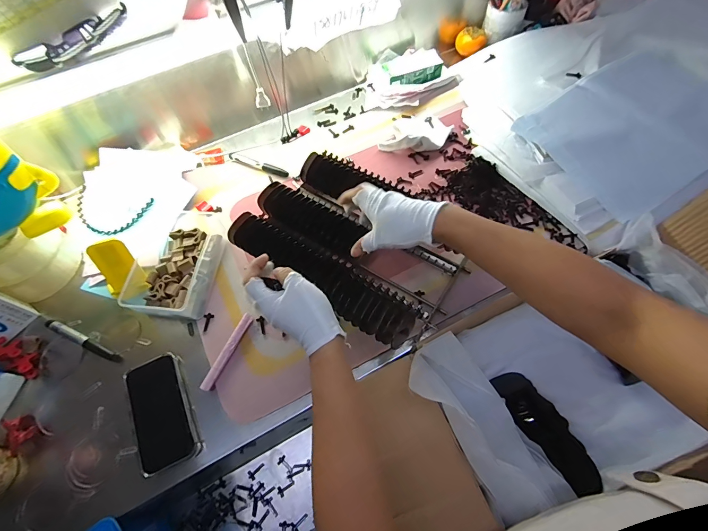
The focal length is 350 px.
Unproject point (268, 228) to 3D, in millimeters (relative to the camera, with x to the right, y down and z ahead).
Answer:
(-125, -54, 511)

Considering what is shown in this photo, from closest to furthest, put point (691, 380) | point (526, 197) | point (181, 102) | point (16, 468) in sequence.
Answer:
1. point (691, 380)
2. point (16, 468)
3. point (526, 197)
4. point (181, 102)

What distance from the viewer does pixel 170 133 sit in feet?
2.485

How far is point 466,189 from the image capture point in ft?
2.159

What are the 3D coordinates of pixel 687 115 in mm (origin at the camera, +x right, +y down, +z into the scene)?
(723, -324, 759)

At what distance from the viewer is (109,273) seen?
57.9 centimetres

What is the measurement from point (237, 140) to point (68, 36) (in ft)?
1.012

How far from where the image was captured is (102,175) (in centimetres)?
66.0

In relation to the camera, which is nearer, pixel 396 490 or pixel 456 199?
pixel 396 490

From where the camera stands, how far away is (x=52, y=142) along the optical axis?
2.429 feet

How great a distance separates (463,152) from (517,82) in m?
0.209

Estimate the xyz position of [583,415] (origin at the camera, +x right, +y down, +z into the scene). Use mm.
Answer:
(333, 218, 496)

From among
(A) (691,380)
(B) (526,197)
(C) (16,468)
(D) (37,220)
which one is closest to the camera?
(A) (691,380)

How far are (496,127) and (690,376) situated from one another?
581 millimetres

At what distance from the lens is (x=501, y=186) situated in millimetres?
658

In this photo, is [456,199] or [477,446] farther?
[456,199]

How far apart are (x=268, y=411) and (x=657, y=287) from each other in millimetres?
623

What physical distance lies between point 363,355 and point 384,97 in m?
0.574

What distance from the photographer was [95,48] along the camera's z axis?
1.822 feet

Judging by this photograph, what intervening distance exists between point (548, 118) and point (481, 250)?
17.51 inches

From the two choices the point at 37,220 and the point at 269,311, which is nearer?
the point at 269,311

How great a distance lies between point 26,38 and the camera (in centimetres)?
51.5

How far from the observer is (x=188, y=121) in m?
0.777
